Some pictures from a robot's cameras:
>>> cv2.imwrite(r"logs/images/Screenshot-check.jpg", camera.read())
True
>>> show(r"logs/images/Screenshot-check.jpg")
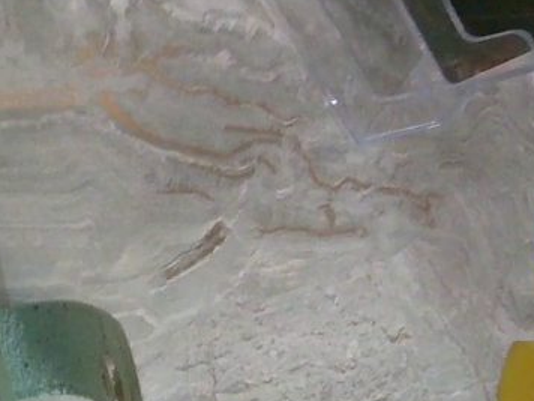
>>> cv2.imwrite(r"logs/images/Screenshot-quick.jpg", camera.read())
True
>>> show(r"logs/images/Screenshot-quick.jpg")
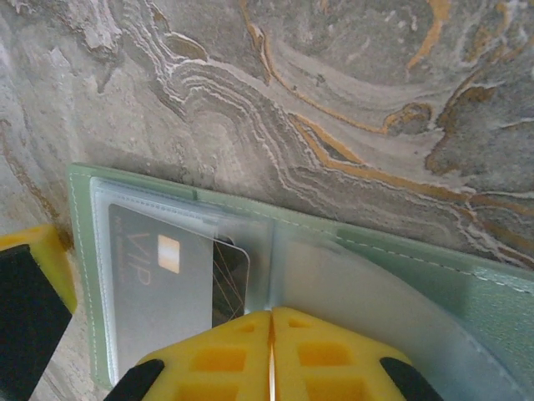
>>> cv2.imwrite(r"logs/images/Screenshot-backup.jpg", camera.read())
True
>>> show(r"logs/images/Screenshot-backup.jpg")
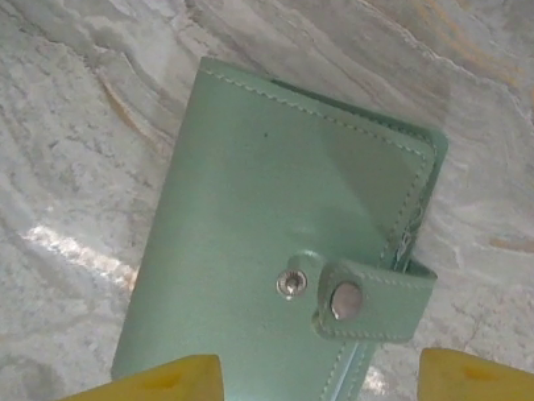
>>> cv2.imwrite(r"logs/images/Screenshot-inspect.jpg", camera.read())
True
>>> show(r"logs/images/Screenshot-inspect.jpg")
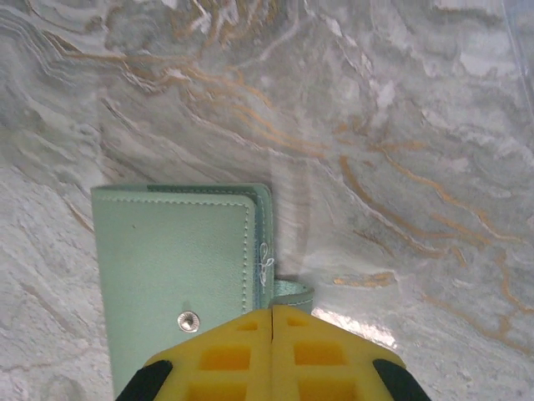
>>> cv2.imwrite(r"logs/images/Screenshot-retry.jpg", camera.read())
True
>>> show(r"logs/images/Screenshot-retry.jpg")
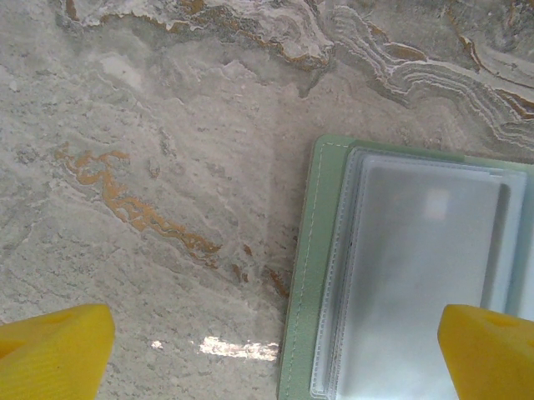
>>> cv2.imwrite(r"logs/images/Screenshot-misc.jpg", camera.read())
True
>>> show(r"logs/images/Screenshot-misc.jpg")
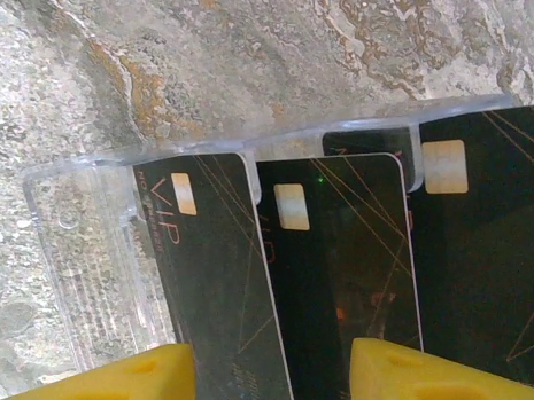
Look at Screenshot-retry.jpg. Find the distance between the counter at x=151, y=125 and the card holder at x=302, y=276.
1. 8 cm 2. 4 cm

1

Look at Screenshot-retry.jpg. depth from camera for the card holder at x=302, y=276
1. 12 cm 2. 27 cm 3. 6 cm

1

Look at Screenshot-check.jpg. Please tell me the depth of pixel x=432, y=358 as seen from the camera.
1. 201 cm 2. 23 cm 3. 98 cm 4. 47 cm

2

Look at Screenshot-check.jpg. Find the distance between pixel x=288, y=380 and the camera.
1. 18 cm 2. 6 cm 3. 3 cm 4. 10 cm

1

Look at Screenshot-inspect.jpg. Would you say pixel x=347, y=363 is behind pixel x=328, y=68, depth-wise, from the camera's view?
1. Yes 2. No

2

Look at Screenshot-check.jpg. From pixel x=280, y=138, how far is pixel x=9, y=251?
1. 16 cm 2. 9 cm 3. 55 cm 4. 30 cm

2

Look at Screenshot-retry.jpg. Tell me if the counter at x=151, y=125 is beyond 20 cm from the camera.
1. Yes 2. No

2

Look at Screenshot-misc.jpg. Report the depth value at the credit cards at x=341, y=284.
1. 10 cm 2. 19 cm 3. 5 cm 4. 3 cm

1

